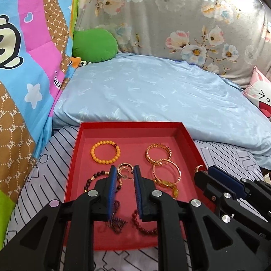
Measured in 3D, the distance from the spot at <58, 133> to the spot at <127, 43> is 0.871 m.
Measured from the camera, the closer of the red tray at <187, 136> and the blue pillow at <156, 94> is the red tray.
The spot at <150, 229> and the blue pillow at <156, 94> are 0.393 m apart.
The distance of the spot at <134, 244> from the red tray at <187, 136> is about 0.241 m.
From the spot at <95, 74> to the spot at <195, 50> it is 0.821 m.
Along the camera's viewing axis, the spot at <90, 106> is 0.326 m out.
